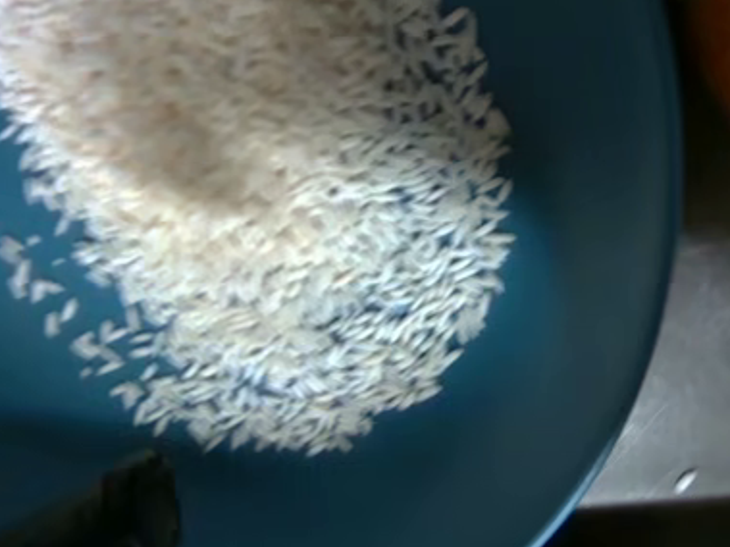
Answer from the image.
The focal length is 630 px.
gripper approach offset of the blue plate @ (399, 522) (centimeters): 3.0
pre-approach fingertip alignment for the blue plate (centimeters; use signs: + is left and down): [1.2, 4.3]
